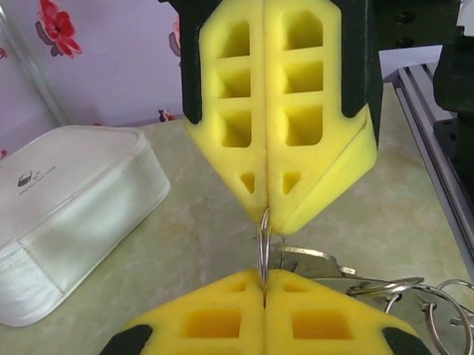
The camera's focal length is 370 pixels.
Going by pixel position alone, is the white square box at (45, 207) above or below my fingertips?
above
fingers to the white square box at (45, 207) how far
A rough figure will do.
38 cm
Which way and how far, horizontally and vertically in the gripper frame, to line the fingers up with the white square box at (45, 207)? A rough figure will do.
24 cm left, 17 cm down
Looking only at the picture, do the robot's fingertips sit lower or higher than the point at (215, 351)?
higher
